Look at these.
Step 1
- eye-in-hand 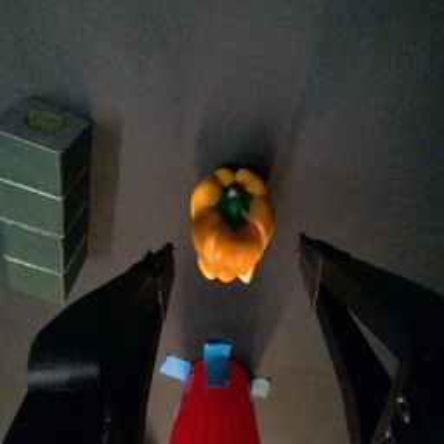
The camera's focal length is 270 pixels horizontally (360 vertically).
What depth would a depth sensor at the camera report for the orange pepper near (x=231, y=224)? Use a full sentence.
The depth of the orange pepper near (x=231, y=224) is 14.7cm.

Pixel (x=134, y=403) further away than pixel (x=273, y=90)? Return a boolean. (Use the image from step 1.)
false

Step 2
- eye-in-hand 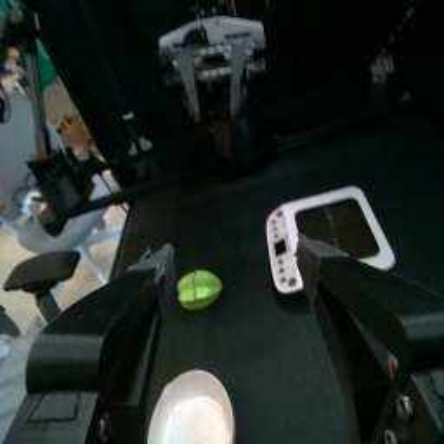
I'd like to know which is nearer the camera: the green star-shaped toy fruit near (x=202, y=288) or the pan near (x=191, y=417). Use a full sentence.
Between the green star-shaped toy fruit near (x=202, y=288) and the pan near (x=191, y=417), the one more in the foreground is the pan.

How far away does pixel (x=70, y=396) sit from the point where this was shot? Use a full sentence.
The distance between the lens and pixel (x=70, y=396) is 6.9cm.

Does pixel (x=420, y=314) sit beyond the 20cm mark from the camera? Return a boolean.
false

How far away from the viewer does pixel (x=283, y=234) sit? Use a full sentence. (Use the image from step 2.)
Pixel (x=283, y=234) lies at roughly 49.1cm from the camera.

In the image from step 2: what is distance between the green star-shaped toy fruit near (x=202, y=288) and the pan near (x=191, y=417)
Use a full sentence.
distance from the green star-shaped toy fruit near (x=202, y=288) to the pan near (x=191, y=417) is roughly 15.3cm

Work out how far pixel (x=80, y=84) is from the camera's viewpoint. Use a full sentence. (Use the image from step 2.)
Pixel (x=80, y=84) has a depth from the camera of 73.9cm.

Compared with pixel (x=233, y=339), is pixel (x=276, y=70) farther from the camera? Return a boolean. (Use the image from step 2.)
true

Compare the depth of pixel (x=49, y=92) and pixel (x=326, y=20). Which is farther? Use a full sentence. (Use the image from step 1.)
In terms of distance to the camera, between pixel (x=49, y=92) and pixel (x=326, y=20) the larger belongs to pixel (x=49, y=92).

